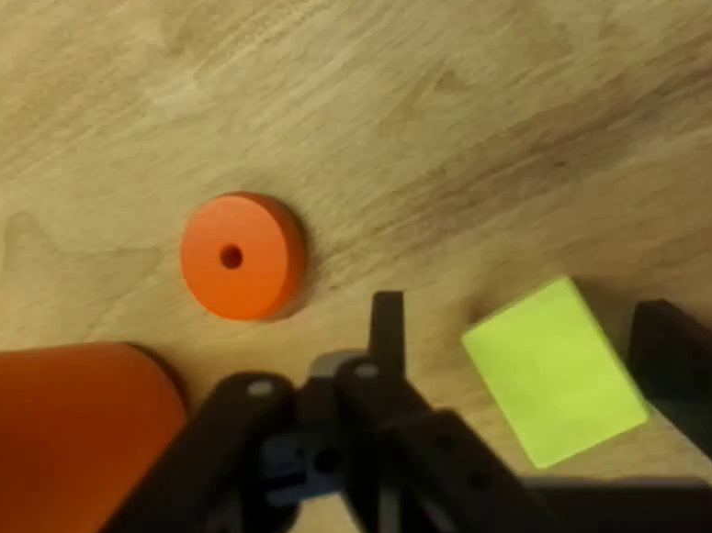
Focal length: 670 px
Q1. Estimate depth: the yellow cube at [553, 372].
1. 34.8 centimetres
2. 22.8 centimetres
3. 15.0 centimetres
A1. 3

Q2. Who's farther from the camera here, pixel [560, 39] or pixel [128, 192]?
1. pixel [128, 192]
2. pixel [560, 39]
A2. 1

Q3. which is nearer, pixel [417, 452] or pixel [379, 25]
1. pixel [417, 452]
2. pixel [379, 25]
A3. 1

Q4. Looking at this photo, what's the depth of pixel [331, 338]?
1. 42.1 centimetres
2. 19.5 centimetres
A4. 2

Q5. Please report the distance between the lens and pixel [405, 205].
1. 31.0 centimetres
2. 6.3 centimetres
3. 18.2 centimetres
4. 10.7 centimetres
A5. 3

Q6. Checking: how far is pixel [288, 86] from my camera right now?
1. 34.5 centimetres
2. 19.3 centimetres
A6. 2

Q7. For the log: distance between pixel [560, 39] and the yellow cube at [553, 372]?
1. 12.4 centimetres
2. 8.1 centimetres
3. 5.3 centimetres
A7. 2

